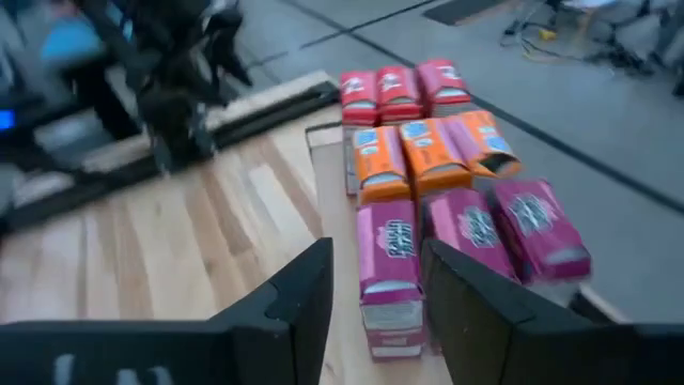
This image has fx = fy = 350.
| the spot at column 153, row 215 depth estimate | 0.631 m. |
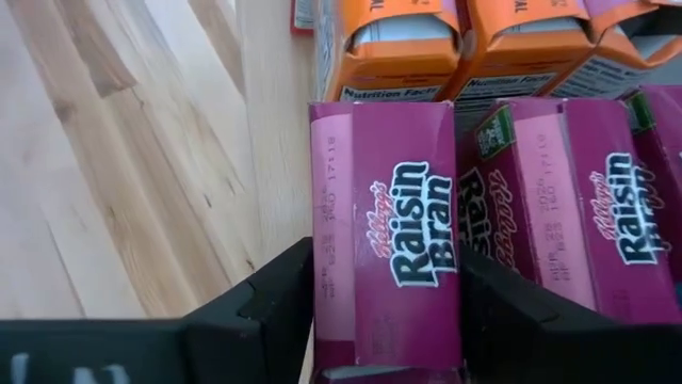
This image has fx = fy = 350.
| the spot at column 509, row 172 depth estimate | 0.100 m. |
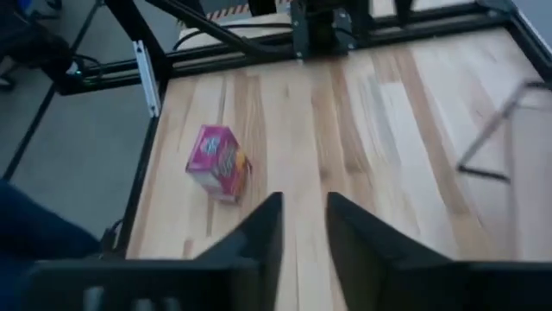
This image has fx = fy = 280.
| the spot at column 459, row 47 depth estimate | 0.545 m. |
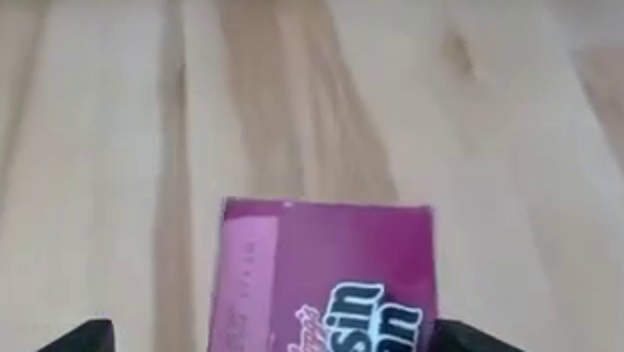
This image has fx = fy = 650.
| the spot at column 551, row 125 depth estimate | 0.297 m. |
